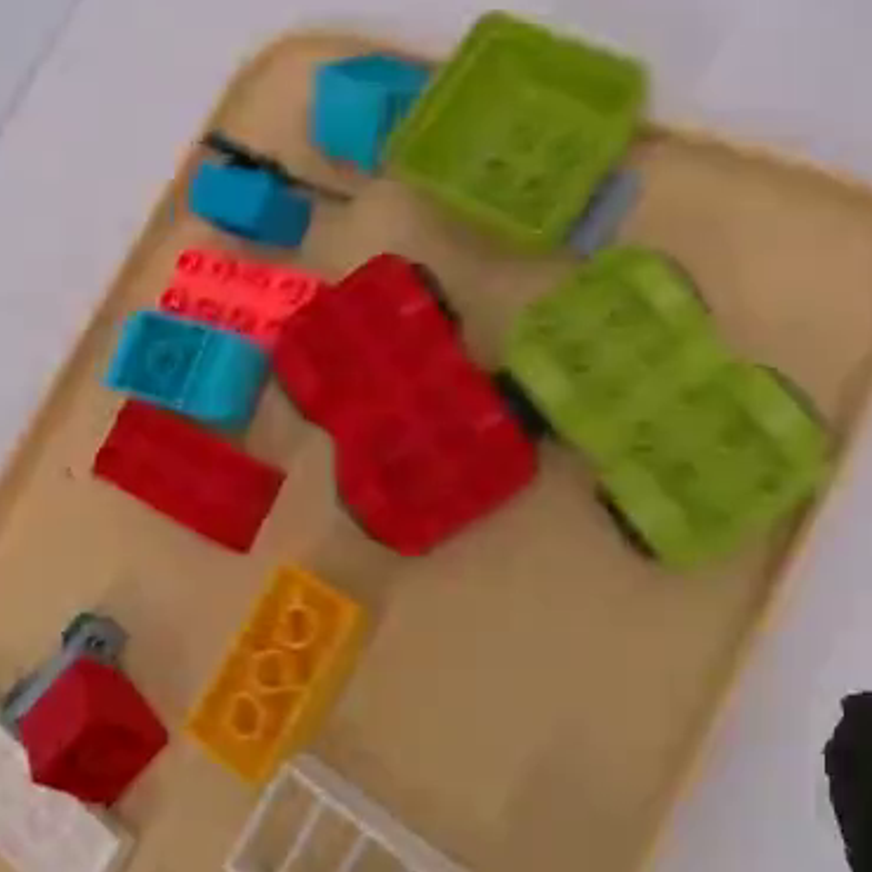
Horizontal side of the green box-shaped block at (517, 128) where the fingertips appear: left
If the robot picked up the green box-shaped block at (517, 128), it would carry it to the small red block at (90, 731) by moving it to the left in the frame.
For the yellow block at (279, 672) to get to the green box-shaped block at (517, 128), it must be dragged across the image to the right.
